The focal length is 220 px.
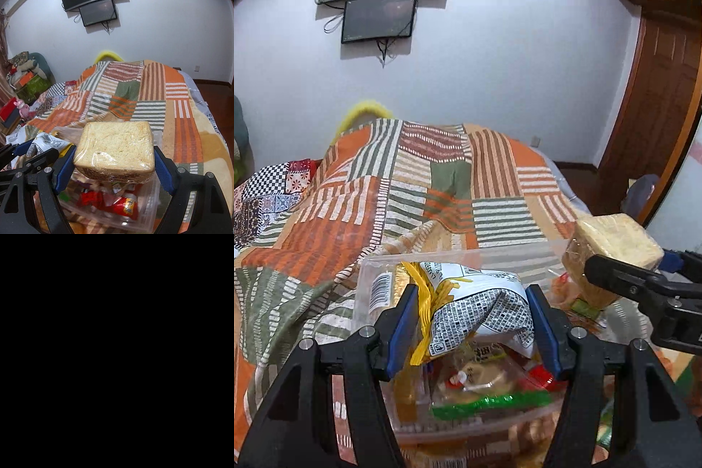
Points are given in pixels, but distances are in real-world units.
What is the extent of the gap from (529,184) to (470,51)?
3.681 ft

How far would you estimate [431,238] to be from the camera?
36.7cm

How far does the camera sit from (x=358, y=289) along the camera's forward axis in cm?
16.5

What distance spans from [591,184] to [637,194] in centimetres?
56.1

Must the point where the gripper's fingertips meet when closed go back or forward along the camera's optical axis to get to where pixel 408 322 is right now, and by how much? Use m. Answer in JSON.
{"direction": "back", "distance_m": 0.039}

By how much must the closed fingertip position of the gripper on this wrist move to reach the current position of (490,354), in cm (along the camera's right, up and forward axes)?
(1.2, -5.1, 0.8)

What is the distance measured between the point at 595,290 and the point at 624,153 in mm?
2177

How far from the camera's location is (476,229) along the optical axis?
43.3cm

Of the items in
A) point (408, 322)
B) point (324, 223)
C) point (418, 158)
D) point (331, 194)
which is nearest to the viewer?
point (408, 322)

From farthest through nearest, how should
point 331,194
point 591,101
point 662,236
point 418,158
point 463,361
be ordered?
point 591,101
point 662,236
point 418,158
point 331,194
point 463,361

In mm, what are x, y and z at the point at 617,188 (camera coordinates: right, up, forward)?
(1459, 454, 1786)

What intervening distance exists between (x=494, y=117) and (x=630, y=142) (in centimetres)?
130.9

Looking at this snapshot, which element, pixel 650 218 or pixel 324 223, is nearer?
pixel 324 223

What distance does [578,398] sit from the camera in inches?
1.68

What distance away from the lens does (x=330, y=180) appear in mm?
406

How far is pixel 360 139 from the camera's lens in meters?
0.521

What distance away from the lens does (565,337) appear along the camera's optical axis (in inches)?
2.83

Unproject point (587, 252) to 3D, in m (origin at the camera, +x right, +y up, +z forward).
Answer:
(0.082, -0.013, 0.135)

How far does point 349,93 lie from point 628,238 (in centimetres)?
144.7

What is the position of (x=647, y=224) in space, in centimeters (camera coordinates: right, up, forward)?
(110.6, 5.7, 103.5)

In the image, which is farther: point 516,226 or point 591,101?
point 591,101

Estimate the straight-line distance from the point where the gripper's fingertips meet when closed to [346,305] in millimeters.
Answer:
167

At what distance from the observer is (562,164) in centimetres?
193.8

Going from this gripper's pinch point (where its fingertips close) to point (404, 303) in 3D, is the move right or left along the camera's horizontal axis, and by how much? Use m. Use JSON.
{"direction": "left", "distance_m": 0.033}

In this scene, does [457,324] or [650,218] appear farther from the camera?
[650,218]

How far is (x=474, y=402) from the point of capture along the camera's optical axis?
114 mm

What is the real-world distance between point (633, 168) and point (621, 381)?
7.156 ft
